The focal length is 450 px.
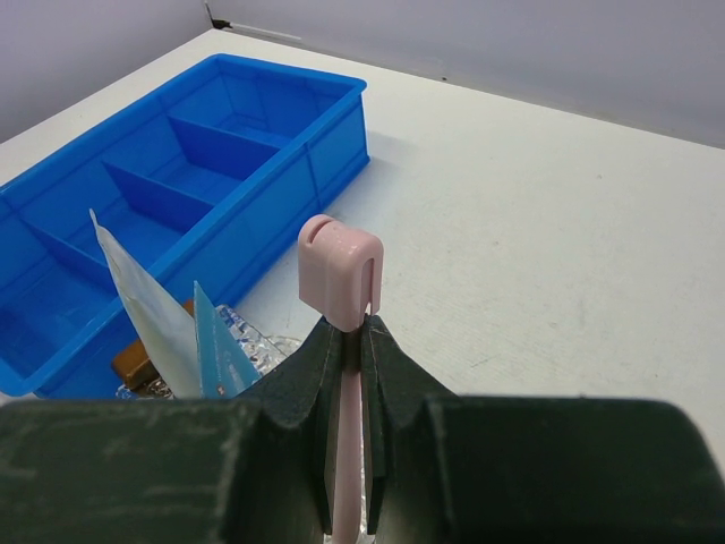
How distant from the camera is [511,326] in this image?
31.8 centimetres

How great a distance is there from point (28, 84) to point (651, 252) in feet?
2.627

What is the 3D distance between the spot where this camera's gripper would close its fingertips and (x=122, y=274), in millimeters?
87

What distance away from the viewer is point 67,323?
14.24 inches

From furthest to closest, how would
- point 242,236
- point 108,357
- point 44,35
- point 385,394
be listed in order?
point 44,35, point 242,236, point 108,357, point 385,394

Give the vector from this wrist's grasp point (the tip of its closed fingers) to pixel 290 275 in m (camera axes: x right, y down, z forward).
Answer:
(-0.055, -0.014, 0.223)

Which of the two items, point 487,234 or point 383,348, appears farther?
point 487,234

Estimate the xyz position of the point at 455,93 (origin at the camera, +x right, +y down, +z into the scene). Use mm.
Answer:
(114, -211, 529)

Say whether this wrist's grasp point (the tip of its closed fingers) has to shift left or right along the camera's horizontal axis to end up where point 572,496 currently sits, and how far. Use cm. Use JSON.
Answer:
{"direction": "right", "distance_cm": 1.7}

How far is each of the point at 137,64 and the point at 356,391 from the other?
80.9cm

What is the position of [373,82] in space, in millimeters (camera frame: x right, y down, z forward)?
(17, -242, 572)

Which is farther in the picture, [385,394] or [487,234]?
[487,234]

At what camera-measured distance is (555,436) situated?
32 millimetres

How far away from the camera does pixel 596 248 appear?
0.354 m

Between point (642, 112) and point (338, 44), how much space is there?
428 millimetres

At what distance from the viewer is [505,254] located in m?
0.362

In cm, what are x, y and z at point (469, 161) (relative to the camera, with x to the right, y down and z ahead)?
(10.9, -10.8, 44.4)

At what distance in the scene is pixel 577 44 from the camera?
0.474m

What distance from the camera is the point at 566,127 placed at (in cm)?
46.2

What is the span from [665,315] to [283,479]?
1.122 ft

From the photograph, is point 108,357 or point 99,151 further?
point 99,151

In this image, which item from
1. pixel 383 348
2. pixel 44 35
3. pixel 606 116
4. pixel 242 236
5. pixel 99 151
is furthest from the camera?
pixel 44 35

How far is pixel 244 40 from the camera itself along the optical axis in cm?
70.8

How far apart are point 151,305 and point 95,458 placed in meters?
0.152

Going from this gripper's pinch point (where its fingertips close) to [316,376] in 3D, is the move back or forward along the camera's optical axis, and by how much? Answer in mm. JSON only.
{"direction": "back", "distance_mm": 58}

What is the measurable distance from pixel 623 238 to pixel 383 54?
435 millimetres

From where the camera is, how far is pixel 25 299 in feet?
1.261
